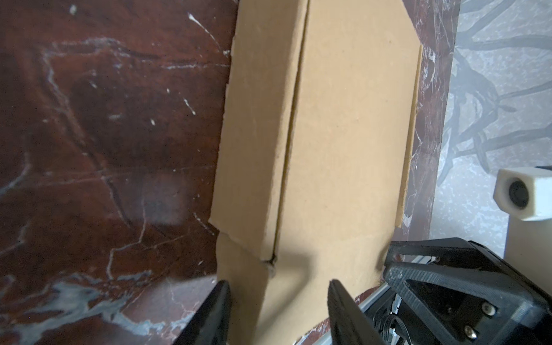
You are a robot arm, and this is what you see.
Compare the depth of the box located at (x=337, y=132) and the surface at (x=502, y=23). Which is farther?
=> surface at (x=502, y=23)
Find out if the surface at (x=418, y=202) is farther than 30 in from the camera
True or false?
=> false
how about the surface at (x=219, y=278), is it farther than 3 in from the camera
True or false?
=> true
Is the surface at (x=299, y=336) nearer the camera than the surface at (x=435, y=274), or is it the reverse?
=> surface at (x=299, y=336)
